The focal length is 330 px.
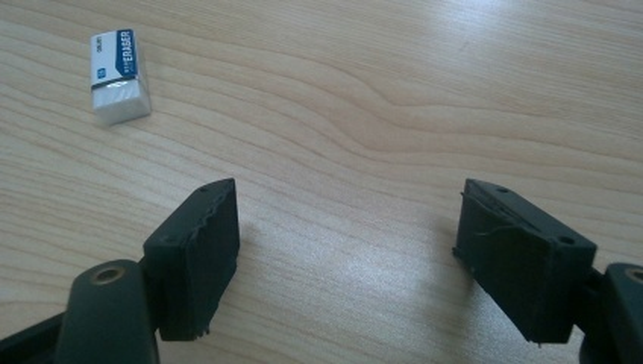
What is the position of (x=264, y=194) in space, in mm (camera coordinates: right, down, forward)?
(-20, 5, 116)

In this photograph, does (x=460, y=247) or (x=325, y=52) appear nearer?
(x=460, y=247)

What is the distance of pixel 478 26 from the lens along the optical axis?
0.160 metres

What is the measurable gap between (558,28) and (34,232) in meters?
0.236

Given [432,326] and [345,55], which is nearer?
[432,326]

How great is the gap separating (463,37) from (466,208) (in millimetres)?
108

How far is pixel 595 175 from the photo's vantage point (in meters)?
0.120

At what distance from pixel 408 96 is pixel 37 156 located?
0.147 m

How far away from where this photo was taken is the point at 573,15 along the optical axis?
16.3 cm

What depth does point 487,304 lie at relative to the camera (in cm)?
9.8

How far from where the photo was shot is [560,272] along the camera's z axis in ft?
0.202

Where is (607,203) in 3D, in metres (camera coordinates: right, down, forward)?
(0.100, 0.008, 0.114)

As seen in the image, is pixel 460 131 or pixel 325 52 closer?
pixel 460 131

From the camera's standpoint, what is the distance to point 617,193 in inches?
4.58

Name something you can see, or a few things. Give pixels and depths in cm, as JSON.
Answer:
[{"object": "eraser", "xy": [119, 78], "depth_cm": 12.7}]

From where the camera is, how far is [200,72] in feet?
0.475

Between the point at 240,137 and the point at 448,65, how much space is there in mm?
96

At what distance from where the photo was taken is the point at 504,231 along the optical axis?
0.072 metres
